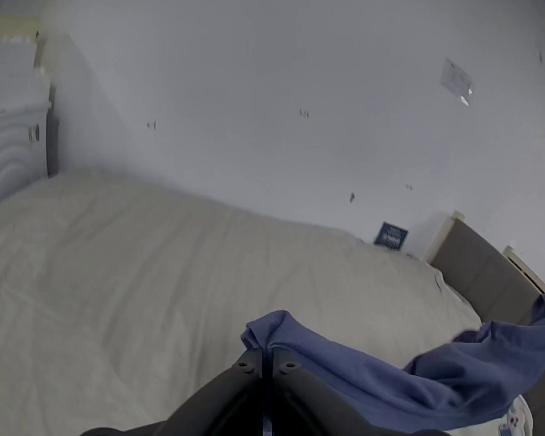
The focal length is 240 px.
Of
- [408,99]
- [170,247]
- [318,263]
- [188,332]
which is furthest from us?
[408,99]

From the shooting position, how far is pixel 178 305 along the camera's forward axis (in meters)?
0.45

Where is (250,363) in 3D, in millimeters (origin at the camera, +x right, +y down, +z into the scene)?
(-9, 60, 85)

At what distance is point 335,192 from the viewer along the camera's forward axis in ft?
3.53

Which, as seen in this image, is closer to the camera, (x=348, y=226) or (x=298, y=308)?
(x=298, y=308)

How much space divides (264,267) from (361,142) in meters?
0.71

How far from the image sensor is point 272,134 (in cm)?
97.1

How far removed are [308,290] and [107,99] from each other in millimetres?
1203

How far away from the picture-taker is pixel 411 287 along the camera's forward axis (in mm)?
809

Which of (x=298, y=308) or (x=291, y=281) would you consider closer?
(x=298, y=308)

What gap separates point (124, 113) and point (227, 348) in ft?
3.55

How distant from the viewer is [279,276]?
65.4 centimetres

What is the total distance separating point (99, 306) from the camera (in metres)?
0.37

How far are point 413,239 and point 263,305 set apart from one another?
1036 mm

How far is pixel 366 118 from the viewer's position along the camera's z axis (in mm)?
935

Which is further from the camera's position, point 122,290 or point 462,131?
point 462,131

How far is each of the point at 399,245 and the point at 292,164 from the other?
0.74m

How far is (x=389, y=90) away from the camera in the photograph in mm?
876

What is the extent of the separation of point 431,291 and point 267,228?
2.439ft

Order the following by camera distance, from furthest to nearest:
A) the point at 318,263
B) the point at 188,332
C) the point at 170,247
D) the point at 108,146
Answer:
the point at 108,146 > the point at 318,263 > the point at 170,247 > the point at 188,332

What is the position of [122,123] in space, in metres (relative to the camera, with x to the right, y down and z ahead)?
(-0.697, -0.469, 0.919)

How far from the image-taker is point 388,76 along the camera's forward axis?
850 millimetres

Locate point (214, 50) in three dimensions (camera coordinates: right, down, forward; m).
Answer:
(-0.233, -0.704, 0.814)
